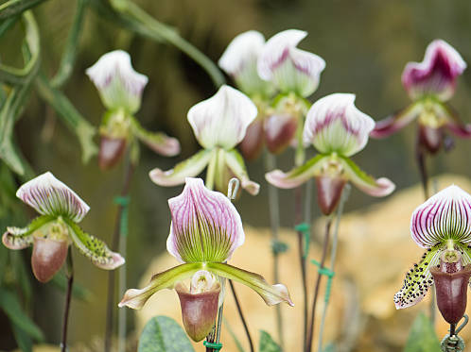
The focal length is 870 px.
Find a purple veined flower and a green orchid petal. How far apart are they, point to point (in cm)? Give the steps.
Purple veined flower: pixel (203, 255), depth ≈ 49.8 cm
Green orchid petal: pixel (418, 279), depth ≈ 50.0 cm
Gap in the image plane ≈ 12.4 cm
Depth gap = 50.0 - 49.8 = 0.2 cm
Total distance = sqrt(gap in the image plane^2 + depth gap^2) = sqrt(12.4^2 + 0.2^2) = 12.4 cm
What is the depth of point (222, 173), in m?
0.58
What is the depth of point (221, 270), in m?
0.50
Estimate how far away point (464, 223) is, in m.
0.48
